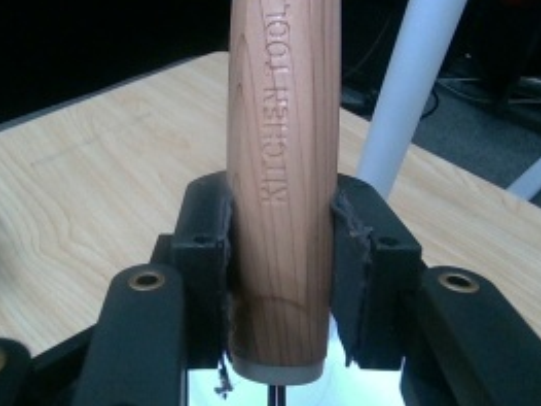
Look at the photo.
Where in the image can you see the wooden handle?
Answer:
x=282, y=149
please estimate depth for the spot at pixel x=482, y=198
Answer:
Close to 460 millimetres.
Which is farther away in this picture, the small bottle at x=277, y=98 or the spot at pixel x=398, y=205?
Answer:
There isn't a small bottle in this view.
